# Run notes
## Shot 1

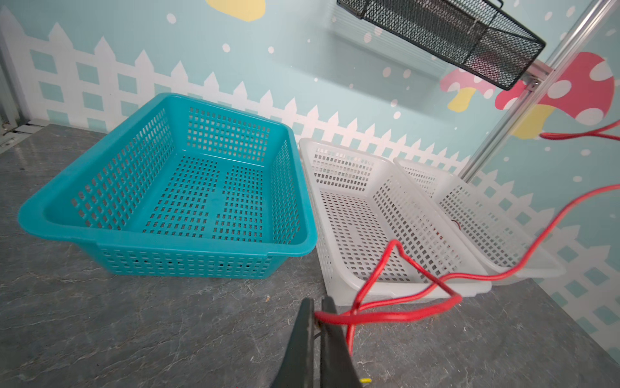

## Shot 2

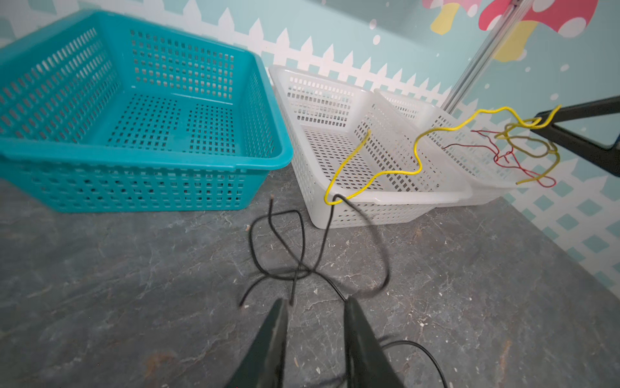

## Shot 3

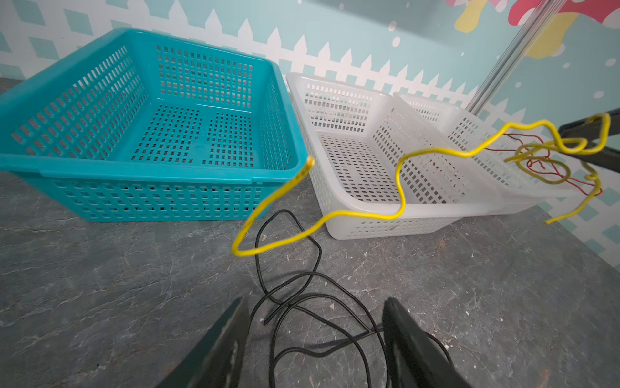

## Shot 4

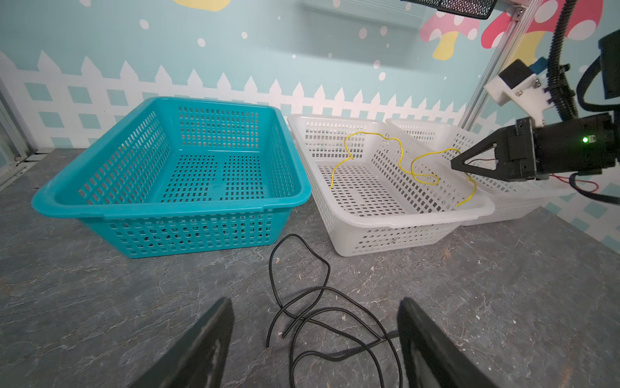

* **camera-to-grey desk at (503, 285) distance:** 34.0 centimetres
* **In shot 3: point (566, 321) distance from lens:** 31.9 centimetres
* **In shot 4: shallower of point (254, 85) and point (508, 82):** Point (508, 82)
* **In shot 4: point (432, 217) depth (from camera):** 26.8 centimetres
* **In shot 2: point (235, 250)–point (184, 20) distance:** 42.9 centimetres
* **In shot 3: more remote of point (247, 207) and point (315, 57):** Point (315, 57)
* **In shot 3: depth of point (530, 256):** 40.3 centimetres
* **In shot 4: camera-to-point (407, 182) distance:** 46.4 centimetres
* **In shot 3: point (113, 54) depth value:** 31.3 centimetres
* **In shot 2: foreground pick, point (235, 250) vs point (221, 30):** Point (235, 250)
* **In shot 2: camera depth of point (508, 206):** 58.7 centimetres
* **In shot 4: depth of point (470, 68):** 69.2 centimetres
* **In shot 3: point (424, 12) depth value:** 52.0 centimetres
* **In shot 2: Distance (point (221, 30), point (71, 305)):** 47.1 centimetres
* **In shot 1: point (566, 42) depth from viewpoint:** 59.6 centimetres
